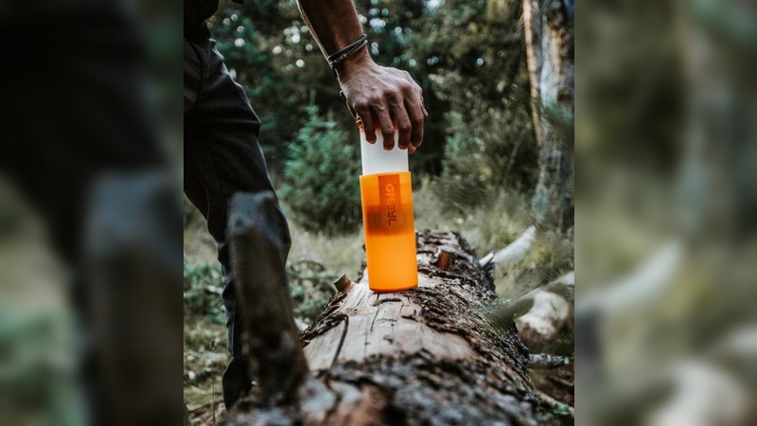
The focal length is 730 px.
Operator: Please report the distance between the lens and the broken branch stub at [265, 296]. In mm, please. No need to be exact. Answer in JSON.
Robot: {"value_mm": 839}
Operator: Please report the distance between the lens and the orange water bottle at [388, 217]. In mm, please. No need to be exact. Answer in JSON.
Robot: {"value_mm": 1018}
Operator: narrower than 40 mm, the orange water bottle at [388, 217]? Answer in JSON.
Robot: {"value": false}
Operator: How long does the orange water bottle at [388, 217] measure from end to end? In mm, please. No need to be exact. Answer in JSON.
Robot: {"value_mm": 228}
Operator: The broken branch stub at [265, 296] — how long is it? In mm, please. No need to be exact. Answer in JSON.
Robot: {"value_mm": 245}
